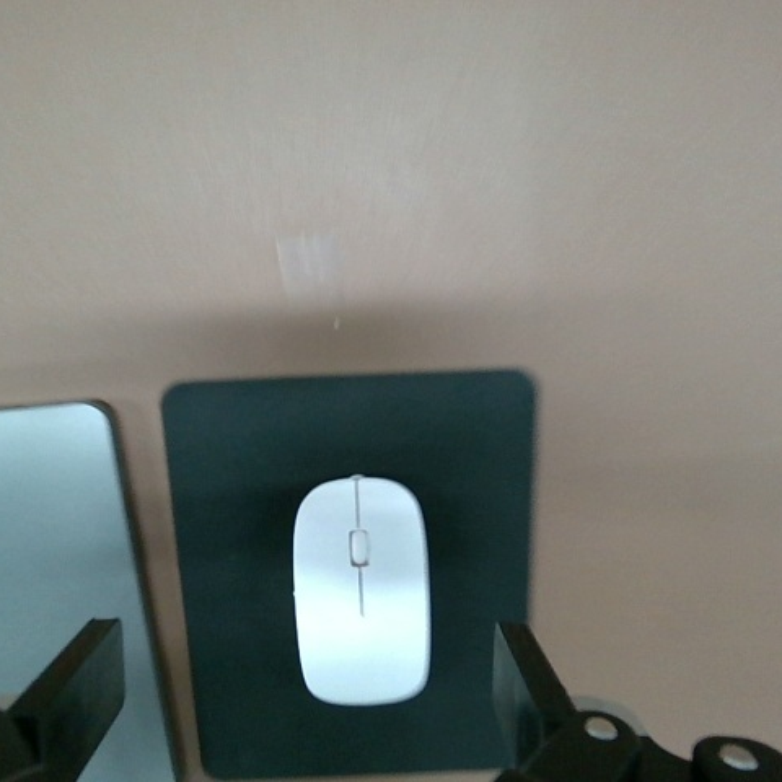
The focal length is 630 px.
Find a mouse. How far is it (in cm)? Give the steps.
Position in the image: (362, 549)
Opposite edges: (293, 593), (428, 588)
Size in pixels = √((428 − 293)² + (593 − 588)²) = 135 px
Physical size ≈ 5.9 cm
Depth = focal length × physical size / size in pixels = 630 × 5.9 / 135 = 27.5 cm
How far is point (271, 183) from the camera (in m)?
0.252
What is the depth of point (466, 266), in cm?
26.1
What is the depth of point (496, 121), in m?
0.248
